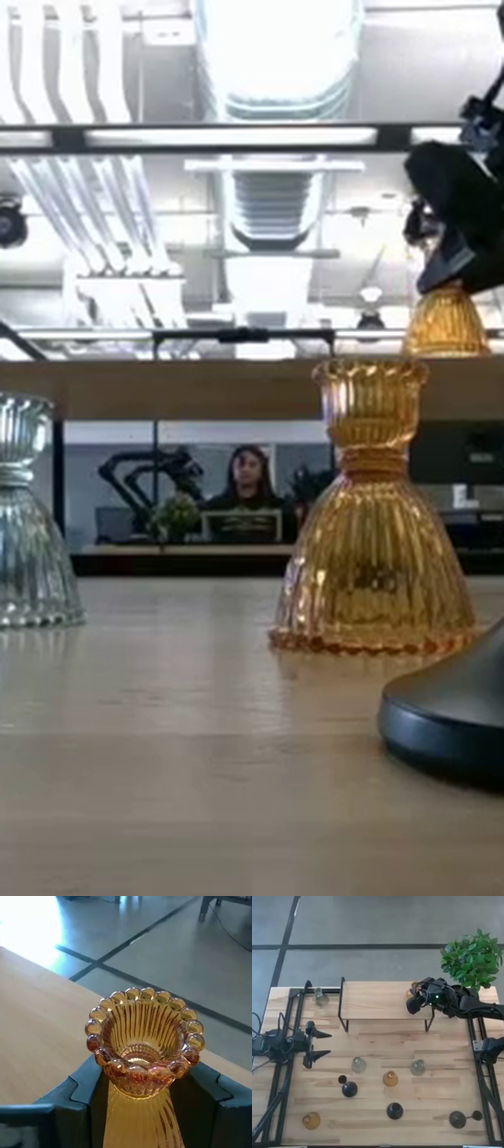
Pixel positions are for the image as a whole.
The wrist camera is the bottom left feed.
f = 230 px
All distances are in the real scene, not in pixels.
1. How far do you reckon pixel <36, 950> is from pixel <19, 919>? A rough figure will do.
Close to 85 centimetres.
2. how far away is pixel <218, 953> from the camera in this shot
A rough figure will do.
223 centimetres.
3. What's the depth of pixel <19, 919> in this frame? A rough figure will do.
I'd estimate 278 centimetres.
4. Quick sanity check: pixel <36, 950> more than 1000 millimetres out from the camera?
Yep.
